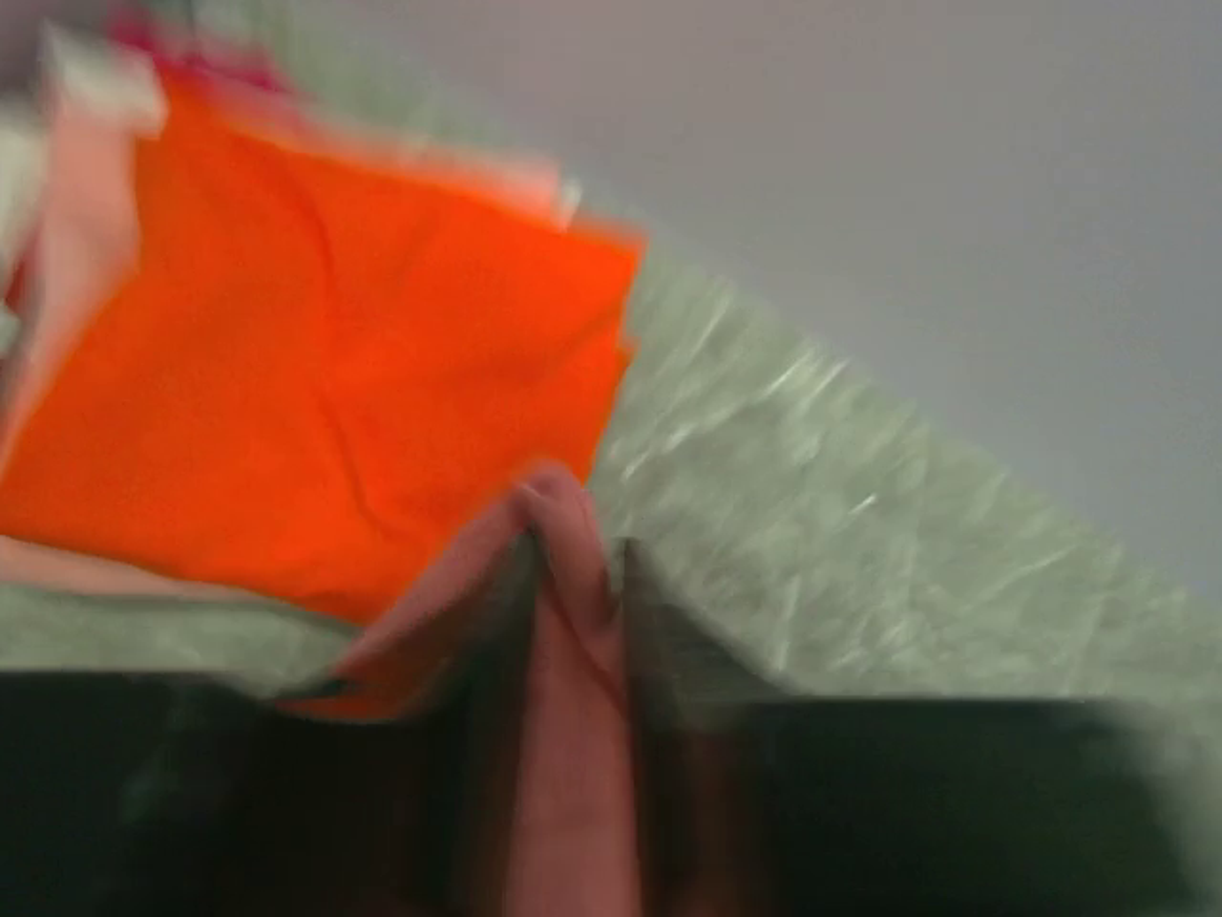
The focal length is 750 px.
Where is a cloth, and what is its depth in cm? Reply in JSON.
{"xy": [434, 348], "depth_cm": 33.2}
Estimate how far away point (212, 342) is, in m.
0.284
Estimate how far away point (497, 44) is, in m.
0.423
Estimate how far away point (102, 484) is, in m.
0.256
